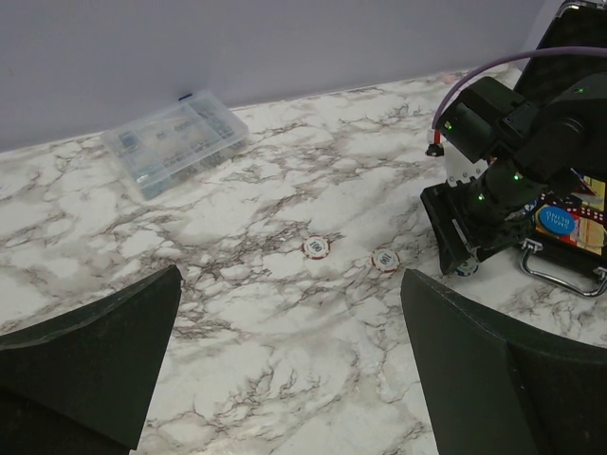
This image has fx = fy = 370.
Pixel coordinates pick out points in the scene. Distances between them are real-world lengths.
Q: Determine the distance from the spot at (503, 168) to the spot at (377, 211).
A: Approx. 23.0 cm.
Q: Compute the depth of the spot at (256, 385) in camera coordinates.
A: Approx. 42.5 cm.
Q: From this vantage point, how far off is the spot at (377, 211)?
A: Approx. 57.8 cm.
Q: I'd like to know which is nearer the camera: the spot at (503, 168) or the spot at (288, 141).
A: The spot at (503, 168).
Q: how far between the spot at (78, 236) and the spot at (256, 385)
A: Approx. 33.4 cm.
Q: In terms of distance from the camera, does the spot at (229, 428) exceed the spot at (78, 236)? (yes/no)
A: No.
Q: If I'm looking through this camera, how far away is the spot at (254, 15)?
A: Approx. 58.4 cm.
